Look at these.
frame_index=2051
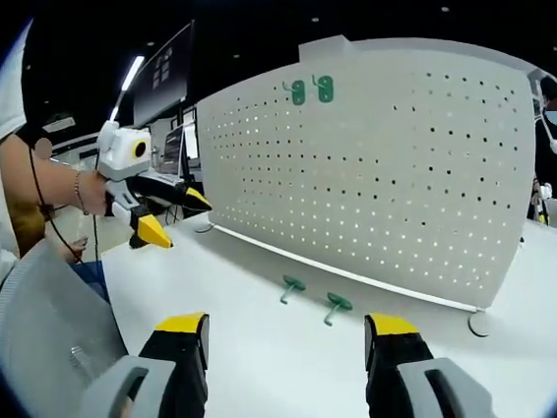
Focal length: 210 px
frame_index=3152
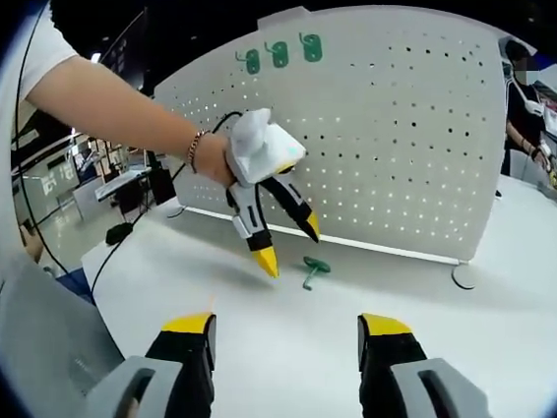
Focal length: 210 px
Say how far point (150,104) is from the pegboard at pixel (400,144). 13.0 inches
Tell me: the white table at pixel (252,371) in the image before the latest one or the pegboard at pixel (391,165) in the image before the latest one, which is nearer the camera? the white table
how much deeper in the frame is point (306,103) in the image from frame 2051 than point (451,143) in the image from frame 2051 4.7 inches
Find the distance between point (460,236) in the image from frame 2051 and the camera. 8.0 inches
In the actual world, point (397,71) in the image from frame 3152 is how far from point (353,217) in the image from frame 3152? 9.1 inches
